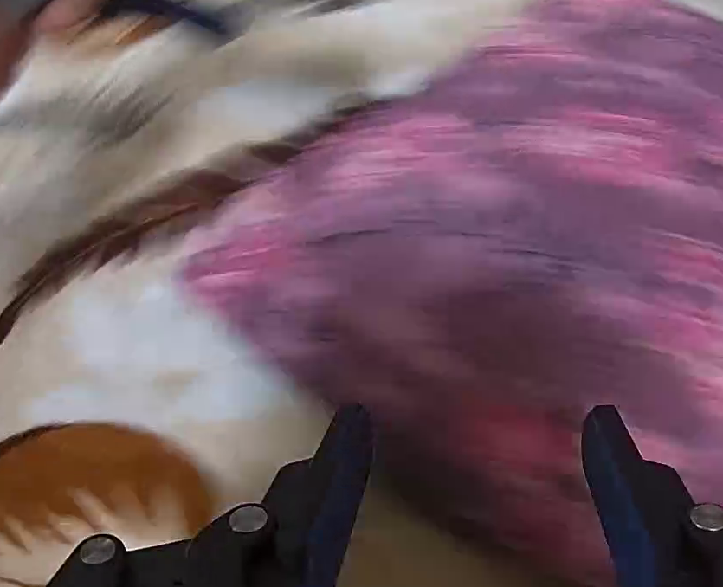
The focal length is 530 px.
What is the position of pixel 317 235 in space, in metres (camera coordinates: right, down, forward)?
(-0.016, -0.020, 0.186)

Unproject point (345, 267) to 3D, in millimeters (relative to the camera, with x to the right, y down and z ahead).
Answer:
(-6, -9, 178)

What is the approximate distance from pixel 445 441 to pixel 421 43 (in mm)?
213

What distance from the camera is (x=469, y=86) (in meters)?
0.217

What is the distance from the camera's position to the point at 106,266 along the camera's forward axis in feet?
0.674

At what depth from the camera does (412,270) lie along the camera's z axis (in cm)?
17.2

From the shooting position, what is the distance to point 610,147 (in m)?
0.175

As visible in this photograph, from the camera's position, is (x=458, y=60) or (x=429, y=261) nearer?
(x=429, y=261)

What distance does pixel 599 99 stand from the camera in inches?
7.65

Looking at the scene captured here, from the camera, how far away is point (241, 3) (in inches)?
13.61

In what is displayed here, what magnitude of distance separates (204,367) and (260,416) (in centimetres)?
2.8

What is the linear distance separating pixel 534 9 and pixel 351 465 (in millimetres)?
258

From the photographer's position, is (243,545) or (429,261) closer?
(243,545)

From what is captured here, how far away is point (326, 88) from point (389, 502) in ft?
0.631

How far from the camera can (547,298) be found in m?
0.151

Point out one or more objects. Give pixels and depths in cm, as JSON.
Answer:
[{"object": "cloth", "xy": [679, 240], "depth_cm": 14.4}]

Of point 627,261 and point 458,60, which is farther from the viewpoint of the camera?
point 458,60

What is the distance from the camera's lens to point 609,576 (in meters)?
0.109
